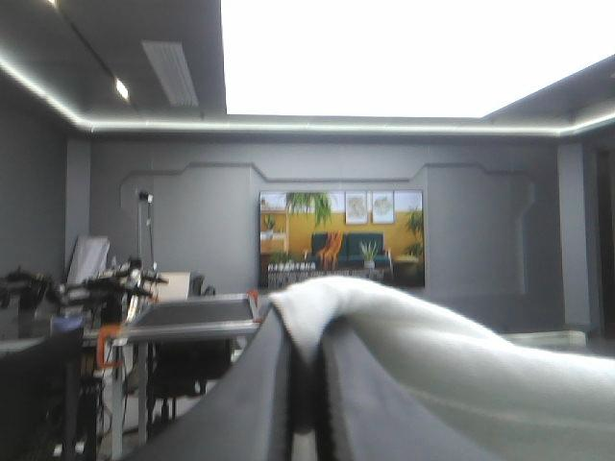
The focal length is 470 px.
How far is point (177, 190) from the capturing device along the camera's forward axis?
3583 mm

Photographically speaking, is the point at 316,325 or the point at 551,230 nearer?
the point at 316,325

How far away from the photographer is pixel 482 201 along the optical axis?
12.205 ft

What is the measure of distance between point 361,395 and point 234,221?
3.546 meters

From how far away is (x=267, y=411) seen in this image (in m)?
0.070

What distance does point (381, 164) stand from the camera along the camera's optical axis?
3662mm

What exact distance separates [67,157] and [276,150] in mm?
1523

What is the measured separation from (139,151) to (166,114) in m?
0.356

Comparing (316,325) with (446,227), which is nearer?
(316,325)

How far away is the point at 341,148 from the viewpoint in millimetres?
3648

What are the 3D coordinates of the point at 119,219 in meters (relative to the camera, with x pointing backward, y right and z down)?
(-3.513, -1.353, 0.093)

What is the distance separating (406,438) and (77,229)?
12.500 ft

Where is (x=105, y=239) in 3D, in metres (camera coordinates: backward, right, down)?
(-3.427, -1.421, 0.236)

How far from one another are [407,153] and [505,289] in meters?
1.304

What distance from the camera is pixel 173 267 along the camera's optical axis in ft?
11.595

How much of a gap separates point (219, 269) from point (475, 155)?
2162 millimetres

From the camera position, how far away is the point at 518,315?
370.8 cm

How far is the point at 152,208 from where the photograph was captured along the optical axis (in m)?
3.560

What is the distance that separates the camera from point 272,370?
0.271ft

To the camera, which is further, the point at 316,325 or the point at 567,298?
the point at 567,298

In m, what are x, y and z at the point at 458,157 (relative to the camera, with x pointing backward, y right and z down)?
(-3.719, 1.210, -0.382)
